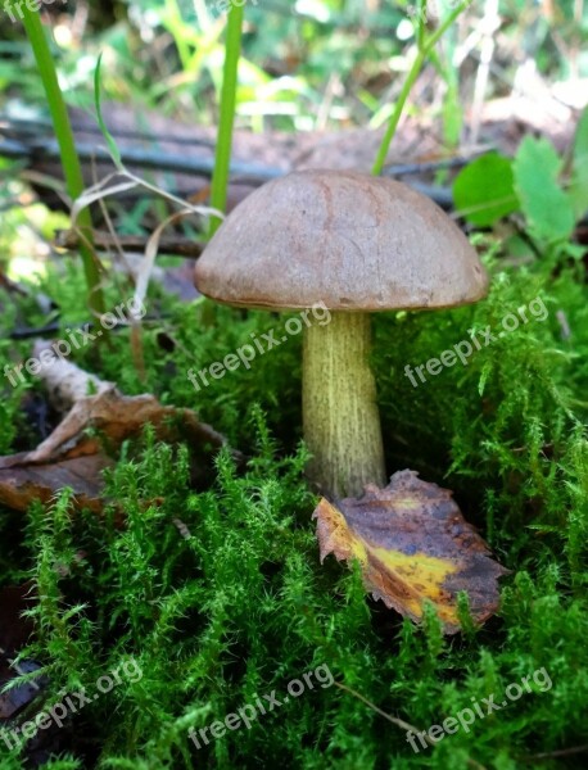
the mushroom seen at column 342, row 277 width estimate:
0.074 meters
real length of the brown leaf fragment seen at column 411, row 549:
0.046 meters
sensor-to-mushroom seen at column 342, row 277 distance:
0.222 meters
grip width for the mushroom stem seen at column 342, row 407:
0.019 meters
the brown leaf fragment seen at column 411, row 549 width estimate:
0.029 meters
